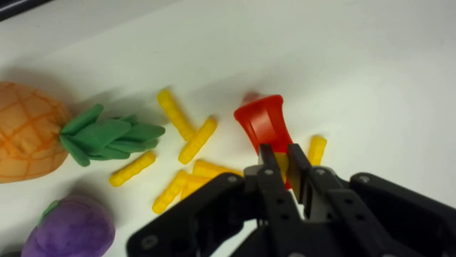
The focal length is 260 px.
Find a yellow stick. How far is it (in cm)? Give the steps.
Pixel: (179, 120)
Edges: (160, 91), (191, 138)
Size in the image = √((191 − 160)² + (138 − 91)²) = 56 px
Physical size ≈ 5.3 cm
Distance from the camera = focal length × physical size ÷ size in the image = 260 × 5.3 ÷ 56 = 24.6 cm
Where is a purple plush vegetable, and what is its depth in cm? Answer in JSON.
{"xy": [73, 233], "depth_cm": 23.2}
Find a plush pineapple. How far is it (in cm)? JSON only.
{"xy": [41, 135], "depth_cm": 20.2}
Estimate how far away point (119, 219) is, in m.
0.291
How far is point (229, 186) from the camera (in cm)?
11.4
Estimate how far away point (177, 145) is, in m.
0.269
